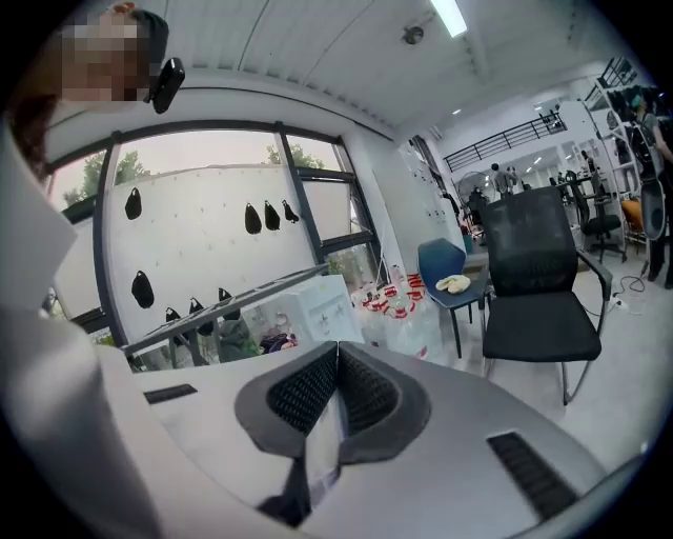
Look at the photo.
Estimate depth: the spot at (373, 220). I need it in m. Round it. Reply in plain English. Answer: The distance from the camera to the spot at (373, 220) is 1.9 meters.
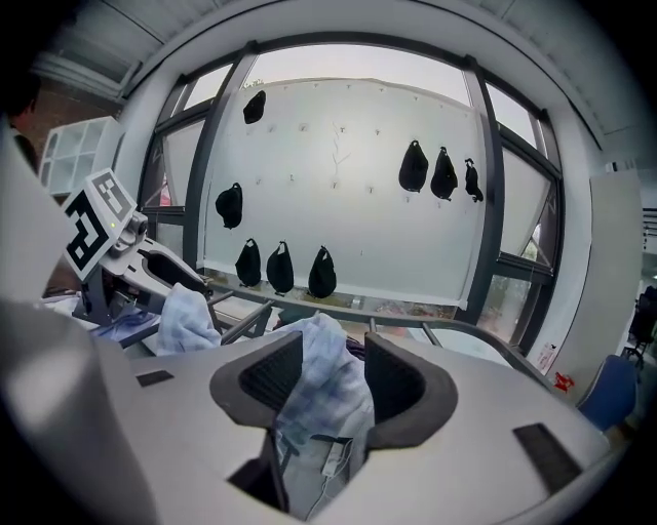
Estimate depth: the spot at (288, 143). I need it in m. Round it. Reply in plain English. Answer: The distance from the camera to the spot at (288, 143) is 0.7 meters.
